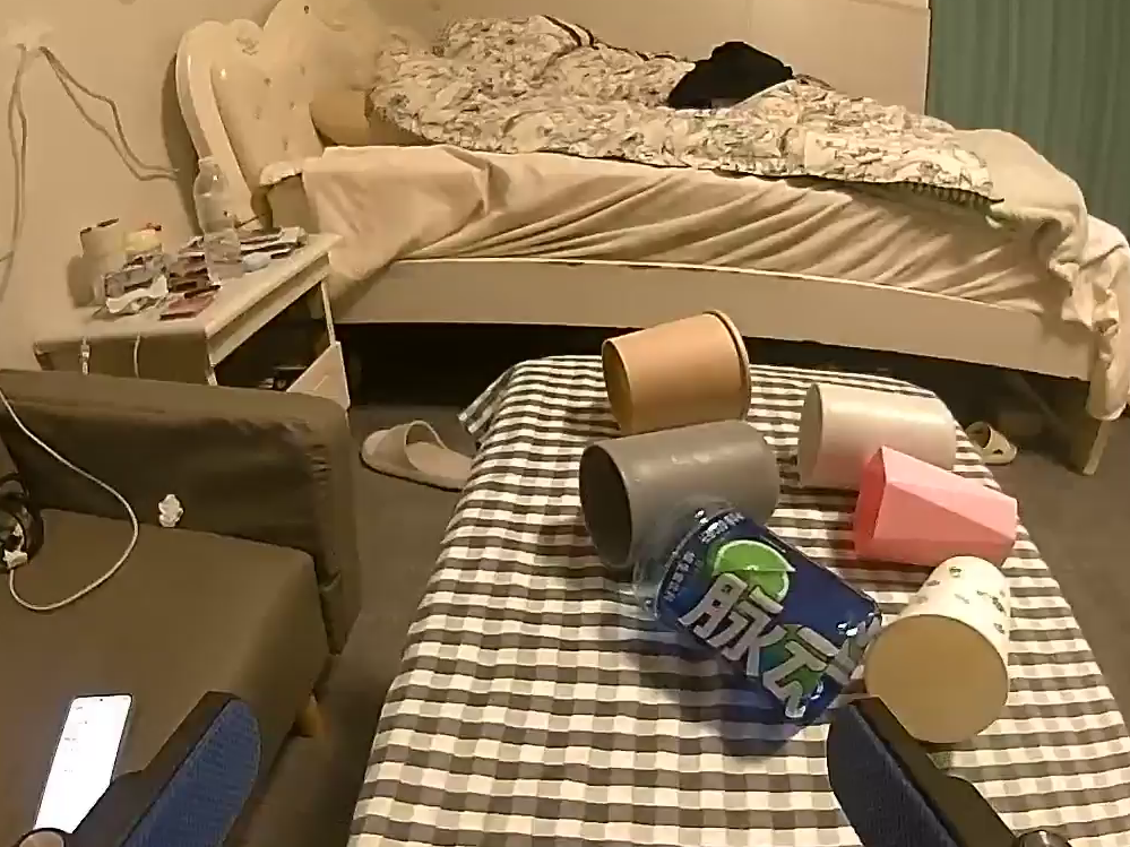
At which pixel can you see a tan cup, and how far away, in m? x=675, y=370, 0.472 meters
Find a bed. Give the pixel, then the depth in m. x=681, y=206, 1.229 meters
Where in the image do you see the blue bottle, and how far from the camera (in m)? x=755, y=619, 0.290 meters
